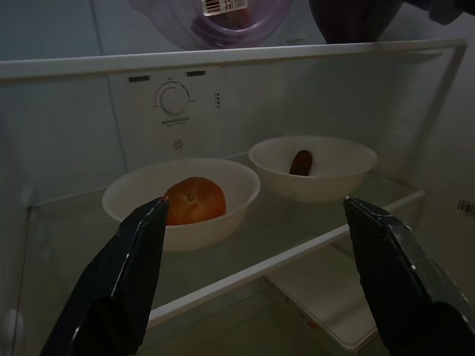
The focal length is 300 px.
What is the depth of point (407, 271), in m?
0.07
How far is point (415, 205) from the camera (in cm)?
38.8
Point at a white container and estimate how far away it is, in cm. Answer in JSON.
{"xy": [277, 152], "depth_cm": 44.7}
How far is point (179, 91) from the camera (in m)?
0.46
